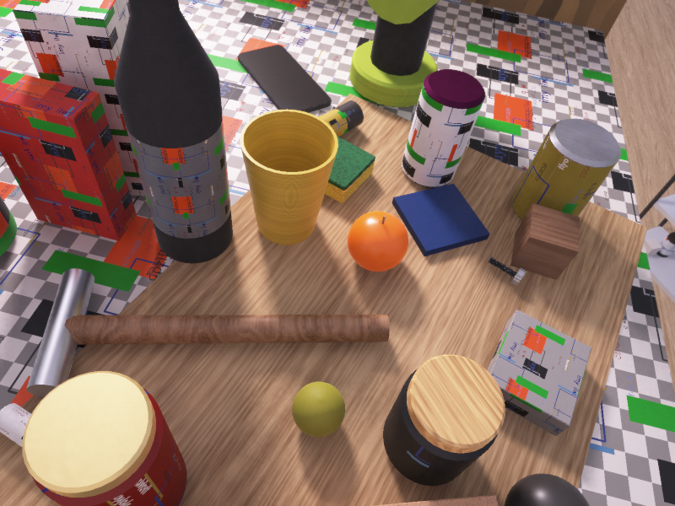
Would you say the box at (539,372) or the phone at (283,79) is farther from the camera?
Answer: the phone
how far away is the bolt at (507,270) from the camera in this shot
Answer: 531 millimetres
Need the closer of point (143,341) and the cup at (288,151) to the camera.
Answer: point (143,341)
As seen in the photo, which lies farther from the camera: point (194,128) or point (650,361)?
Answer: point (650,361)
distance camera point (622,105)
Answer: 2454 millimetres
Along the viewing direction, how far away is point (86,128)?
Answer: 414 millimetres
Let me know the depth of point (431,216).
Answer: 568 millimetres
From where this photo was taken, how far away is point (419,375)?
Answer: 355 millimetres
